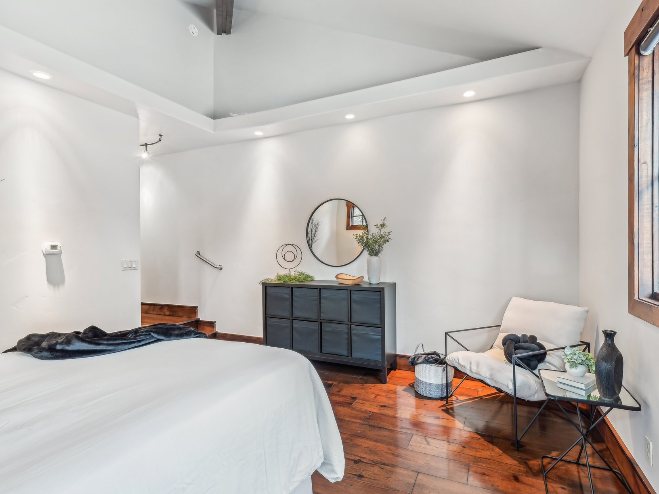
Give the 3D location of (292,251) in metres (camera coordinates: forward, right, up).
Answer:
(4.03, -0.39, -0.05)

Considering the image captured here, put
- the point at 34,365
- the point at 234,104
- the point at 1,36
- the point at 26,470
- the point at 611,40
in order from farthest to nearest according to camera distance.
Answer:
the point at 234,104 > the point at 1,36 > the point at 611,40 > the point at 34,365 > the point at 26,470

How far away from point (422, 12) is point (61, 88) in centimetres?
289

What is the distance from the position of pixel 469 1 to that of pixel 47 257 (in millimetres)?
3611

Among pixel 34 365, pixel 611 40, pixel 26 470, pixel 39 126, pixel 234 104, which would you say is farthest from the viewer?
pixel 234 104

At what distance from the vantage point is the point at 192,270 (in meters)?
4.67

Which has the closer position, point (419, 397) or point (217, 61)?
point (419, 397)

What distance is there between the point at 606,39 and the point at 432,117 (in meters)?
1.43

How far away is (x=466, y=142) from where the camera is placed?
317 centimetres

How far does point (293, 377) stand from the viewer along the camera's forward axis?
1.52m

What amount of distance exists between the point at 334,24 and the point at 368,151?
1.24 metres

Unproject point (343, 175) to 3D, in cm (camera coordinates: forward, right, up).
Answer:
(375, 16, 74)

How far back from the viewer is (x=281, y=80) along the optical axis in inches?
155

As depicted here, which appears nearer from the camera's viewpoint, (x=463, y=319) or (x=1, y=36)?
(x=1, y=36)

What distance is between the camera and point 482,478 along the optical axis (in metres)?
1.79

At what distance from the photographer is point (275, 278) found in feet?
13.2

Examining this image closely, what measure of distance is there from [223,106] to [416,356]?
3.43 meters

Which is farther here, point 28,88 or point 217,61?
point 217,61

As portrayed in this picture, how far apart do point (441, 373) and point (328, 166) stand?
2.31 meters

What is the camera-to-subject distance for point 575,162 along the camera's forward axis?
277 cm

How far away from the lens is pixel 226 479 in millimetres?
1107

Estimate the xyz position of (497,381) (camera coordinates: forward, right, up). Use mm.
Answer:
(2196, 1059, -840)

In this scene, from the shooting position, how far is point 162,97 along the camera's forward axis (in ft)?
11.4
